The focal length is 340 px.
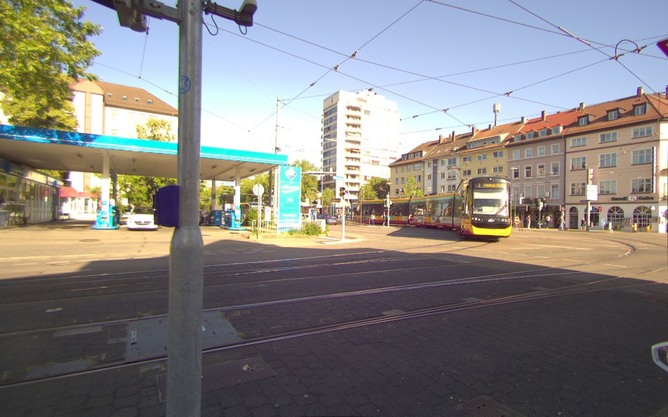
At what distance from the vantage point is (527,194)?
197 ft

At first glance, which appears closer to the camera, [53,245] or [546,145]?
[53,245]

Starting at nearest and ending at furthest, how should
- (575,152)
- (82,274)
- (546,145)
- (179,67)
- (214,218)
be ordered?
(179,67) → (82,274) → (214,218) → (575,152) → (546,145)

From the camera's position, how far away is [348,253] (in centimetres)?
1118

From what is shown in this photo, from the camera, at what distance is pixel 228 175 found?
1358 inches

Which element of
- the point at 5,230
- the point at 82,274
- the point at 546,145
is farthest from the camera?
the point at 546,145

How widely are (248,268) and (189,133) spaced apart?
6.80 m

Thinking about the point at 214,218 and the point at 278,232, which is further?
the point at 214,218

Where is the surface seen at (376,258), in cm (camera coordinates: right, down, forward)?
(120, 135, 1016)

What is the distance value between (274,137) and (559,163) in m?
47.8

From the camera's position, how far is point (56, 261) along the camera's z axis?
30.5ft

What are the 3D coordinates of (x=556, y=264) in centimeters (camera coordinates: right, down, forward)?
(607, 141, 946)

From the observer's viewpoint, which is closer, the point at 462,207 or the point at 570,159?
the point at 462,207

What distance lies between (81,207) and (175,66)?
54778 millimetres

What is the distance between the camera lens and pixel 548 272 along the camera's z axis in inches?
320

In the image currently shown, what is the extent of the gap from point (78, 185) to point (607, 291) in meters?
58.6

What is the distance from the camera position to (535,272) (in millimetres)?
8203

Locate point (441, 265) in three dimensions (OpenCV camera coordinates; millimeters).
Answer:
(2710, 1349, 8848)

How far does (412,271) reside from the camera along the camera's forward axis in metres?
7.79

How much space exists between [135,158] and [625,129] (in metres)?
60.1

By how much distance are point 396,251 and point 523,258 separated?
396 cm

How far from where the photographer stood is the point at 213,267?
8.27 meters

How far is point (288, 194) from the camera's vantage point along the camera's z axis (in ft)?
65.2
